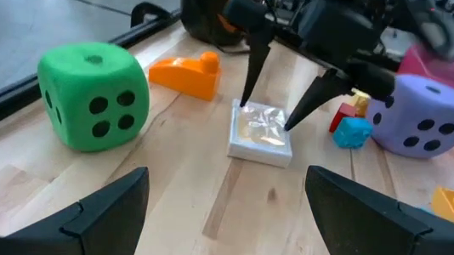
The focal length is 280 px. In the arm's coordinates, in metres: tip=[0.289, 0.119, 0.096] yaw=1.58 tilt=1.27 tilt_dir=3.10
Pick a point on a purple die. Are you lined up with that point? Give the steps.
Purple die: at (421, 121)
Going straight down, the gripper lands: below the image
Error right in the image ≈ 0.249 m
Error up in the image ≈ 0.178 m
Image right, in the arm's axes = (cos(yaw), sin(yaw)) = (cos(1.58), sin(1.58)) = (-0.009, 1.000)
Image up, in the arm's axes = (-sin(yaw), cos(yaw)) = (-1.000, -0.009)
Move = error right × image right + error up × image up = 0.249 × (-0.009, 1.000) + 0.178 × (-1.000, -0.009) = (-0.180, 0.247) m
New position = tip + move = (0.289, 0.119) + (-0.180, 0.247) = (0.109, 0.366) m
Length of the move = √((-0.180)² + 0.247²) = 0.306 m
Lined up (within 0.02 m)? 0.306 ≥ 0.02, so no
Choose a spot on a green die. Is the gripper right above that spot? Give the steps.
Green die: at (90, 74)
Going straight down, the gripper lands: below the image
Error right in the image ≈ -0.099 m
Error up in the image ≈ 0.127 m
Image right, in the arm's axes = (cos(yaw), sin(yaw)) = (cos(1.58), sin(1.58)) = (-0.009, 1.000)
Image up, in the arm's axes = (-sin(yaw), cos(yaw)) = (-1.000, -0.009)
Move = error right × image right + error up × image up = -0.099 × (-0.009, 1.000) + 0.127 × (-1.000, -0.009) = (-0.126, -0.100) m
New position = tip + move = (0.289, 0.119) + (-0.126, -0.100) = (0.163, 0.019) m
Length of the move = √((-0.126)² + (-0.100)²) = 0.161 m
Lined up (within 0.02 m)? 0.161 ≥ 0.02, so no
